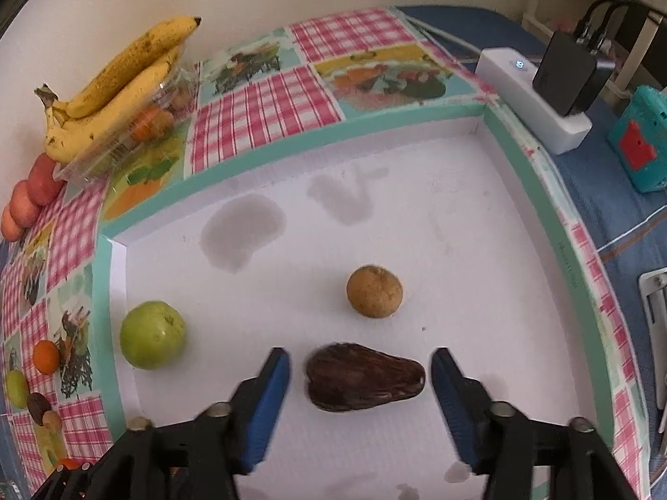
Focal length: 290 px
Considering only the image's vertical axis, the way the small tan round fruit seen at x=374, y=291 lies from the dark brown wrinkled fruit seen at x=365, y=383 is up.
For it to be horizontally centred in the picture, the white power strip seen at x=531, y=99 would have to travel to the left.
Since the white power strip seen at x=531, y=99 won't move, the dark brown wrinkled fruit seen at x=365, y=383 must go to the right in the image to meet it.
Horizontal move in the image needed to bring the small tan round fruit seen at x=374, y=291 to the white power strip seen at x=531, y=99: right.
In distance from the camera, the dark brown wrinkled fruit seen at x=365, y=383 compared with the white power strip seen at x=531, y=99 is closer.
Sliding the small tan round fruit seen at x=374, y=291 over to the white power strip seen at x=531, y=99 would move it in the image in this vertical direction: up.
